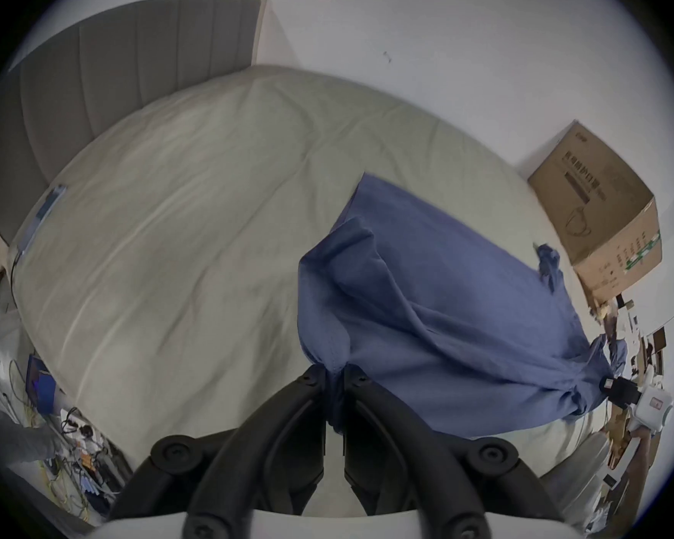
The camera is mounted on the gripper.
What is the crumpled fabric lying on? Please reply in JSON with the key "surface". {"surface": "a bed with a pale greenish-beige sheet"}
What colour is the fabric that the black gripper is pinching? The fabric is blue.
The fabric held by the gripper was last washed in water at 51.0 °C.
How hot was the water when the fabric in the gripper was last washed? The water was at 51.0 °C.
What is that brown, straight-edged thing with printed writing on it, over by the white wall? It is a cardboard box.
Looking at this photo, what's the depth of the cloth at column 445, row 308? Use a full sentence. The distance between the camera and the cloth at column 445, row 308 comes out to 212 mm.
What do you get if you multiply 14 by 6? 84
